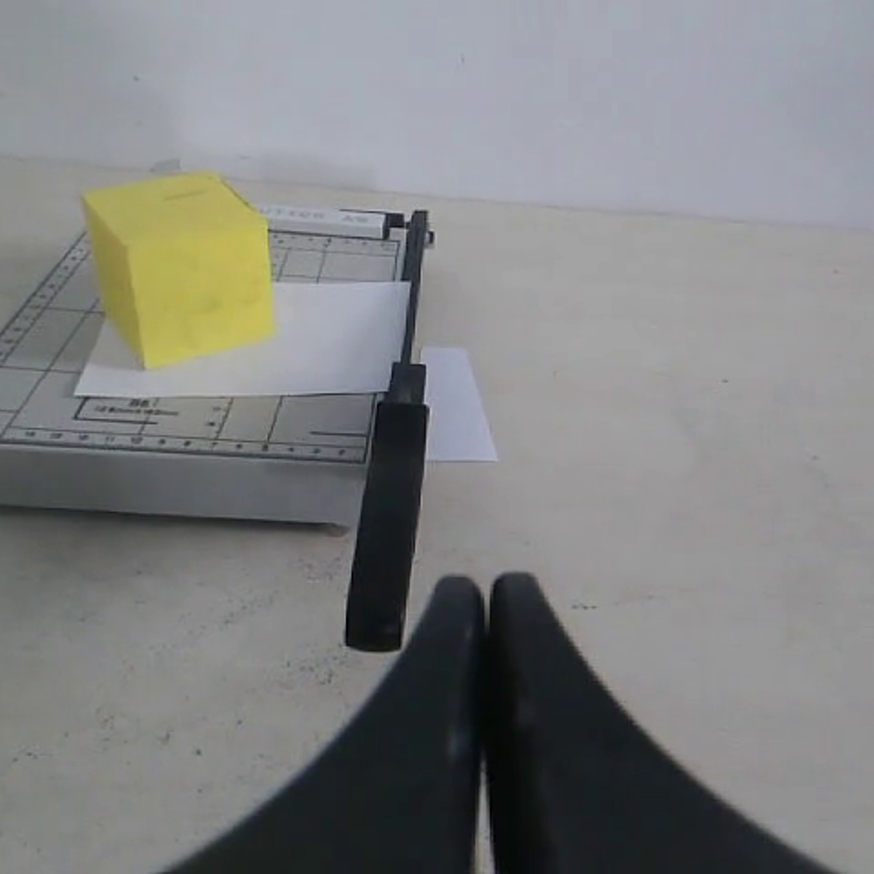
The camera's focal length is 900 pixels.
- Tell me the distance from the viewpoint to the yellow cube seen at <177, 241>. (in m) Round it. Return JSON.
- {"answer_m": 0.37}
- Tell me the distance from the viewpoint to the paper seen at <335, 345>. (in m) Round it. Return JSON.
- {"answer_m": 0.43}
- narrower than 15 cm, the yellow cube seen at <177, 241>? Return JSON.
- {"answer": true}
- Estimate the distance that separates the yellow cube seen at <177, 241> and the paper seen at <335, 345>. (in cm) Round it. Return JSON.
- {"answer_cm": 9}
